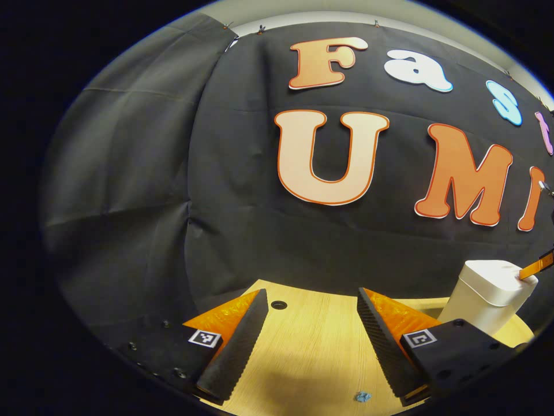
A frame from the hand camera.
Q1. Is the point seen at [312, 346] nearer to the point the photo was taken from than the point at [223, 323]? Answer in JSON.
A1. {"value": false}

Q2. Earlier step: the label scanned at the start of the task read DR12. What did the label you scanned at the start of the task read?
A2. It read DR12.

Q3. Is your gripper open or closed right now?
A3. It's open.

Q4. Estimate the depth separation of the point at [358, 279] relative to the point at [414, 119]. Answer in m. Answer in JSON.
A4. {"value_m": 0.189}

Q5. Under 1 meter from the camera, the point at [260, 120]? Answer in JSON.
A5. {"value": true}

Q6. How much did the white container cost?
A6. I can't tell from the photo.

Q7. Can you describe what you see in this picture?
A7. A gripper with orange and black fingers is held over a light wooden surface with a white container on the right, in front of a black cloth backdrop decorated with large colourful letters.

